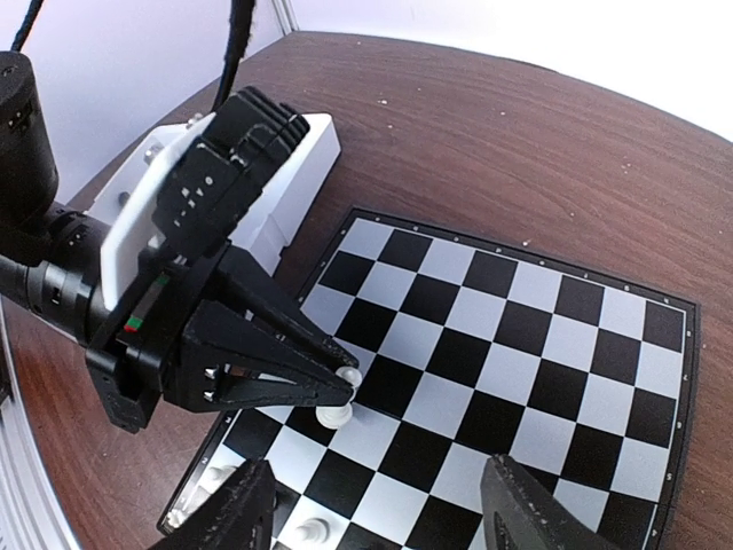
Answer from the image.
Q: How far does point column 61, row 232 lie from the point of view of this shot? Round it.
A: Approx. 13 cm.
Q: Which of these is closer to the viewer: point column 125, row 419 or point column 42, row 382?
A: Point column 125, row 419.
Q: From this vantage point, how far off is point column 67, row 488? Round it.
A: Approx. 22 cm.
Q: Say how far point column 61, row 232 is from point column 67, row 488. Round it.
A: Approx. 25 cm.
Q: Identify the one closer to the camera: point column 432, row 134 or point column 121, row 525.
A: Point column 121, row 525.
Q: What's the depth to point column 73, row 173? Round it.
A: Approx. 48 cm.
